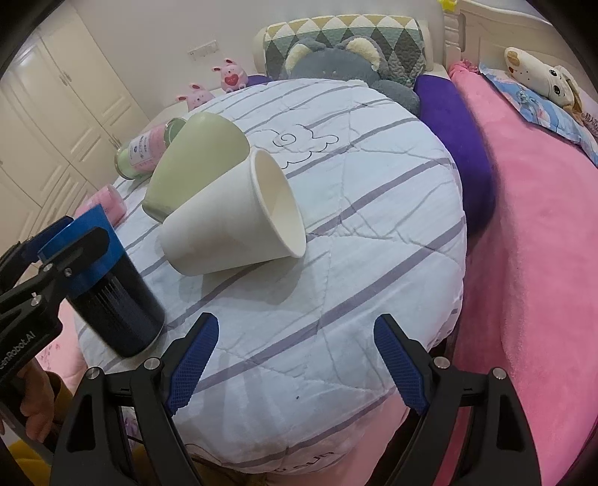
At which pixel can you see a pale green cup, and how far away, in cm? (194, 168), 16.9 centimetres
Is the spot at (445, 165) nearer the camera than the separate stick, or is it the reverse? I can't spot any separate stick.
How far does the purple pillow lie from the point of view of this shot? Approximately 35.3 centimetres
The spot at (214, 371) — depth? Approximately 13.6 centimetres
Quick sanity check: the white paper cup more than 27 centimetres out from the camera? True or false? False
